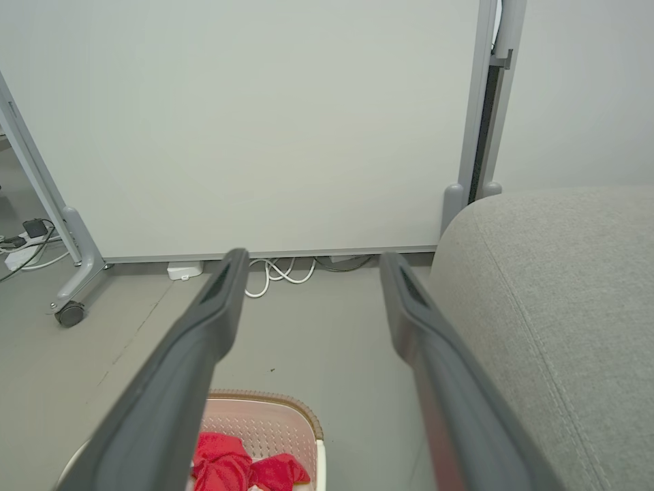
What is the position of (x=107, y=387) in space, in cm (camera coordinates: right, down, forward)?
(-44.6, 28.9, 65.3)

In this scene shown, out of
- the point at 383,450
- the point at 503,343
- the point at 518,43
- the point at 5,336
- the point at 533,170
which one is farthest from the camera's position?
the point at 5,336

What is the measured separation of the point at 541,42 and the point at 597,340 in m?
0.57

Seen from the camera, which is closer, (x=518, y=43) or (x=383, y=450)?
(x=383, y=450)

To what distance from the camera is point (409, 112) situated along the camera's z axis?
2.170ft

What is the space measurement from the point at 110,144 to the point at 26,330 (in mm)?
535

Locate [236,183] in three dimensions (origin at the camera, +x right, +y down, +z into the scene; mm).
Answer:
(-211, -144, 770)

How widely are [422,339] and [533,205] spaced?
0.42 meters

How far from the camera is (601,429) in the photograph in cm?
20.4

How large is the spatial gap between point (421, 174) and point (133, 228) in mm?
734

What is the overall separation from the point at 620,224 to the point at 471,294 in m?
0.17

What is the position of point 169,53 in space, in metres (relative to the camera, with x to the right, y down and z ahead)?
(-0.303, -0.368, 0.617)

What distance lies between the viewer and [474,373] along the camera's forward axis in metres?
0.07

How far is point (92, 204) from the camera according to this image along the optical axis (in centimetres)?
82.2

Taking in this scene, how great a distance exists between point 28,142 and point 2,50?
0.20m

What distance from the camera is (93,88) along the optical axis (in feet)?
2.16

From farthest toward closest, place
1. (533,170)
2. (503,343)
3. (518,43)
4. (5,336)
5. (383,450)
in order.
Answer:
(5,336), (533,170), (518,43), (383,450), (503,343)

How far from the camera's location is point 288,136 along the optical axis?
2.296ft

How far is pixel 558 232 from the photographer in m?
0.36

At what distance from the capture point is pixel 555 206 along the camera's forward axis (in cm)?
40.5

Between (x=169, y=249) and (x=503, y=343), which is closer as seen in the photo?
(x=503, y=343)

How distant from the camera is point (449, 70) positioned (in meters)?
0.61

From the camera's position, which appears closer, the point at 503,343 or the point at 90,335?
the point at 503,343
